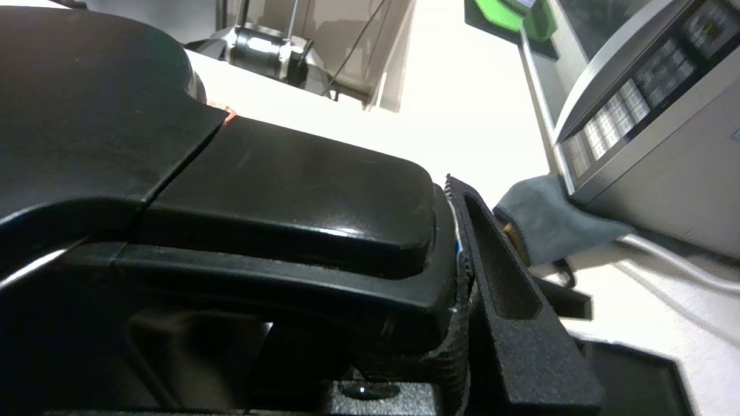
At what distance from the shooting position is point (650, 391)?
15.39 inches

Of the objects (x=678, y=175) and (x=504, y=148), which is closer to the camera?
(x=678, y=175)

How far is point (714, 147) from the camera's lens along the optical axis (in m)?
0.415

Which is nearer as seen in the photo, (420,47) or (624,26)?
(624,26)

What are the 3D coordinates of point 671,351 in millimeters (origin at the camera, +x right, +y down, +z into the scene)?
(342, 163, 440)

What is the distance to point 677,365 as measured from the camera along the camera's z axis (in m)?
0.410

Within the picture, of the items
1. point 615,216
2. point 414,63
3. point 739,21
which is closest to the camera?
point 739,21

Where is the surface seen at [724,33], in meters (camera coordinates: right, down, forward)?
(0.320, -0.158, 0.351)

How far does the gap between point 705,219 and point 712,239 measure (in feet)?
0.174

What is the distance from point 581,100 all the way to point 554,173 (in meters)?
0.106

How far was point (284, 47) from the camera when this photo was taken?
1160 mm

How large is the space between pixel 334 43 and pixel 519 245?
4.658 feet

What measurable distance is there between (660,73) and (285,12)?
4.446 ft

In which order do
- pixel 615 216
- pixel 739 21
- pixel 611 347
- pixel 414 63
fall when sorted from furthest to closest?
pixel 414 63 > pixel 615 216 > pixel 611 347 > pixel 739 21

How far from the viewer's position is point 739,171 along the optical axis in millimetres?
438

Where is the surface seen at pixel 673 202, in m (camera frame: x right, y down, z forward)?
(0.381, -0.006, 0.486)

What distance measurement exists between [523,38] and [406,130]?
0.404 metres

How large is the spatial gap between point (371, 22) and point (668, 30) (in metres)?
1.246

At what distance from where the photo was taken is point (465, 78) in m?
0.657

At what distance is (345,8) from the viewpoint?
1.498 metres

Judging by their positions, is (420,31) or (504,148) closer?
(504,148)

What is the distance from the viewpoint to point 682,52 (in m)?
0.388

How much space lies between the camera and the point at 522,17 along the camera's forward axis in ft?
2.760
